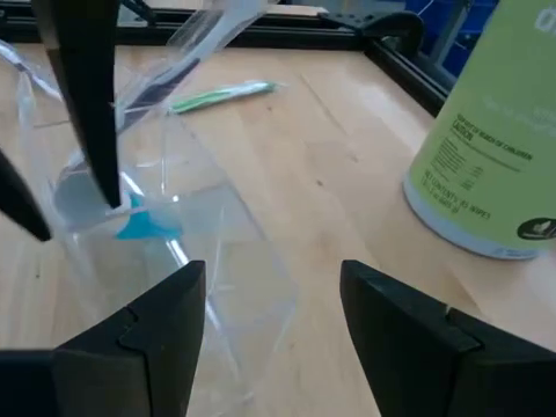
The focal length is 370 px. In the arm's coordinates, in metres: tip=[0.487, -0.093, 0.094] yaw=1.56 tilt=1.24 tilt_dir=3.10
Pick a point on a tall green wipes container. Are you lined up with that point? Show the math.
Tall green wipes container: pixel (506, 177)
Spot straight below the gripper: (241, 403)
Error right in the picture ~ 0.145 m
Error up in the picture ~ 0.101 m
Picture right, in the arm's axes = (cos(yaw), sin(yaw)) = (cos(1.56), sin(1.56)) = (0.011, 1.000)
Picture up, in the arm's axes = (-sin(yaw), cos(yaw)) = (-1.000, 0.011)
Move = error right * picture right + error up * picture up = 0.145 * (0.011, 1.000) + 0.101 * (-1.000, 0.011) = (-0.099, 0.146) m
New position = tip + move = (0.487, -0.093) + (-0.099, 0.146) = (0.388, 0.053) m
Distance to move = sqrt((-0.099)**2 + 0.146**2) = 0.176 m
Lined up (within 0.02 m)? 0.176 >= 0.02, so no
